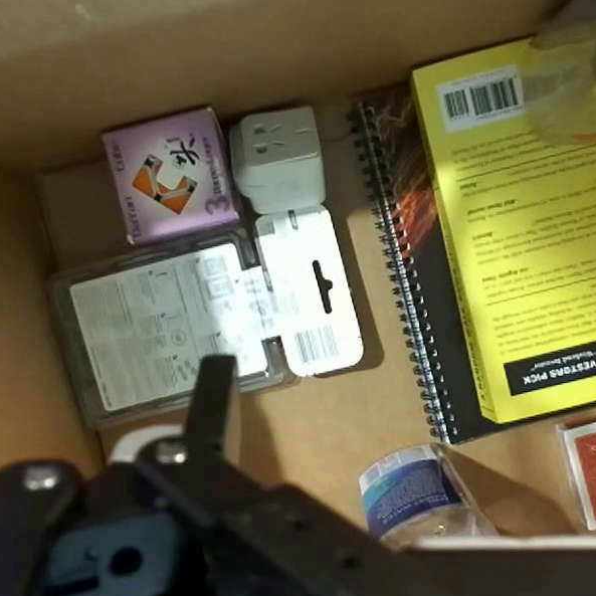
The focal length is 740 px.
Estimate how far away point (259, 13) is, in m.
0.278
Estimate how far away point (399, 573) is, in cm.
8.4
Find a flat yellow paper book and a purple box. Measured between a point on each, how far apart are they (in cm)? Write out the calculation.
Flat yellow paper book: pixel (561, 233), depth ≈ 41.4 cm
Purple box: pixel (172, 178), depth ≈ 39.2 cm
Gap across the image ≈ 21.6 cm
Depth gap = 41.4 - 39.2 = 2.2 cm
Straight-line distance = sqrt(gap across the image^2 + depth gap^2) = sqrt(21.6^2 + 2.2^2) = 21.7 cm
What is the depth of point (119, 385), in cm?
43.8
